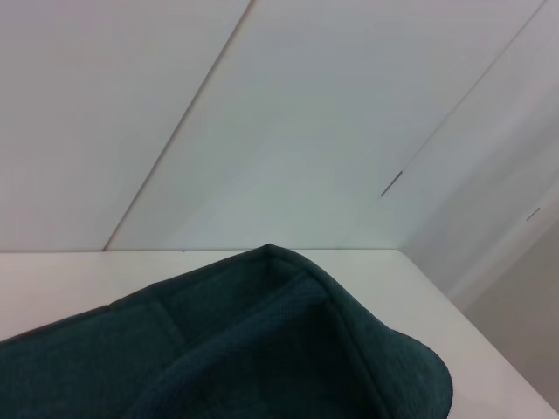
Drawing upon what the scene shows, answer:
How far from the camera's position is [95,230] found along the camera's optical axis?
440 mm

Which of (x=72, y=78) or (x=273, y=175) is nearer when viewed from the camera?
(x=72, y=78)

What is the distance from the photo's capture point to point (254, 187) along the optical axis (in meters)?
0.52

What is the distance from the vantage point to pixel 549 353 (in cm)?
156.8

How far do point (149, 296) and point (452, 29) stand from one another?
38.1 cm

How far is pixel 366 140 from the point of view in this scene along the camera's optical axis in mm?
585

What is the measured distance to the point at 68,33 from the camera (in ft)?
1.00

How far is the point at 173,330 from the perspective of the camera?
409mm

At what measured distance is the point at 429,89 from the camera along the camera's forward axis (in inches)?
22.98

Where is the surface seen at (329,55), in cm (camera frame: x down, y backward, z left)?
(-13.1, -44.7, -4.7)

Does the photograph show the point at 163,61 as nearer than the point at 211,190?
Yes

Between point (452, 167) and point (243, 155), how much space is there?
42.5cm

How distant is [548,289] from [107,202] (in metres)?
1.52

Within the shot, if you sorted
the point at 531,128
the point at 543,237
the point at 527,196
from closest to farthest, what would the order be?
the point at 531,128 < the point at 527,196 < the point at 543,237

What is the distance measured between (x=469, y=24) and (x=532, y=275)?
4.190ft

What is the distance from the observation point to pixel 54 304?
395mm

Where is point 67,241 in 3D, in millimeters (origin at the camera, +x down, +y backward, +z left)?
(23, -430, 165)

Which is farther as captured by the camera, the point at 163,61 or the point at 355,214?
the point at 355,214

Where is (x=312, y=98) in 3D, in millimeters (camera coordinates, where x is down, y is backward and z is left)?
(-102, -475, -34)

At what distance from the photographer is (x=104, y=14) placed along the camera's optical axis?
31.0cm

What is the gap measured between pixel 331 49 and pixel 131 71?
0.572 ft

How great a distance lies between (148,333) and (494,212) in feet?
2.92

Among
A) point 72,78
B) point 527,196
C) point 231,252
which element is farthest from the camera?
point 527,196
